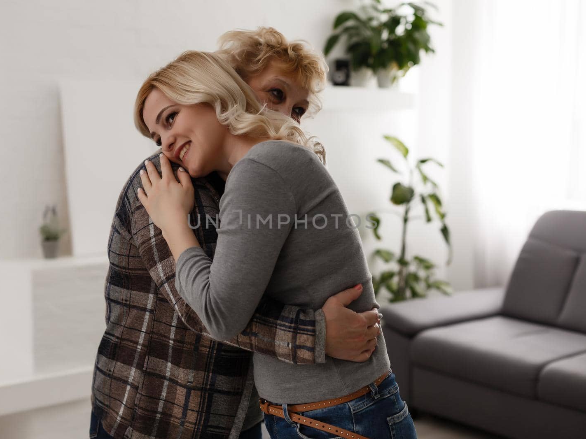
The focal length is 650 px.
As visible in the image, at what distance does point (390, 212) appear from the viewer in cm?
460

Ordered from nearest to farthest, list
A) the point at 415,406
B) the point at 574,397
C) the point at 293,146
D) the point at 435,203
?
1. the point at 293,146
2. the point at 574,397
3. the point at 415,406
4. the point at 435,203

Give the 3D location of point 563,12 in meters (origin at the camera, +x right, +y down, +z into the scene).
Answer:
(1.69, -1.30, 4.08)

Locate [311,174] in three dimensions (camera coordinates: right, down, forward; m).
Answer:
(0.03, -0.08, 1.12)

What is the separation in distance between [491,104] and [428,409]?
2.30 metres

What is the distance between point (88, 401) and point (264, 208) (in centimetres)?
230

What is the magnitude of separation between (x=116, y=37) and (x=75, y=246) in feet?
3.44

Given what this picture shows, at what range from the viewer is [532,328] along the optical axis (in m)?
3.32

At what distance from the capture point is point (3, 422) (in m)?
2.85

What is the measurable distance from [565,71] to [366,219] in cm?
155

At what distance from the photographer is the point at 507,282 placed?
11.9ft

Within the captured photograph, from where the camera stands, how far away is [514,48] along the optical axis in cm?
439

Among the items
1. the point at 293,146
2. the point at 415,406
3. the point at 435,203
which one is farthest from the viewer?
the point at 435,203

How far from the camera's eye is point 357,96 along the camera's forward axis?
13.1 ft

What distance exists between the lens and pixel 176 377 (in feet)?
4.23

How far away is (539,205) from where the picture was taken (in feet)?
14.1

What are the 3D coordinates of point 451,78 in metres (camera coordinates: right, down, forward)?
(1.16, -1.03, 4.79)

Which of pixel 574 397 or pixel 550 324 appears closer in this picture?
pixel 574 397

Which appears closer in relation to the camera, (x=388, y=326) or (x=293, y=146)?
(x=293, y=146)

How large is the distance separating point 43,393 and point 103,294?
0.49m

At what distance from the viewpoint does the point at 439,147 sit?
15.8 ft

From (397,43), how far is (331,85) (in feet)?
1.56

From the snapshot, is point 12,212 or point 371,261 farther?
point 371,261
